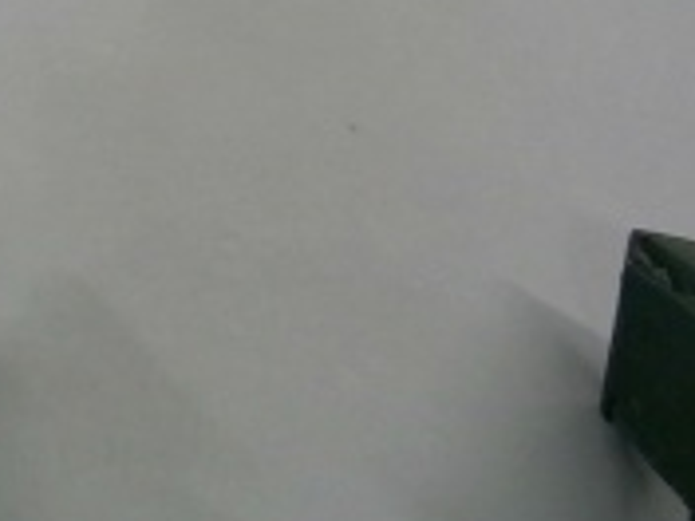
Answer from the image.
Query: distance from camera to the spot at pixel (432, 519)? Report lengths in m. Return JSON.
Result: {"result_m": 0.104}
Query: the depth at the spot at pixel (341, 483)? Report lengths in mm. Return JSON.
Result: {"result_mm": 104}
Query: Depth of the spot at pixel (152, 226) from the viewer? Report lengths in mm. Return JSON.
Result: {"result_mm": 115}
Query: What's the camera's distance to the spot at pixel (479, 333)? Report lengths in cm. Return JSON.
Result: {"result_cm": 11.6}
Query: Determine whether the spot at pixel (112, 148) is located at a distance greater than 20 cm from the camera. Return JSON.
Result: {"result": false}
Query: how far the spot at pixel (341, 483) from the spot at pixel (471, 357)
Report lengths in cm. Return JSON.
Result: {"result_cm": 2.4}
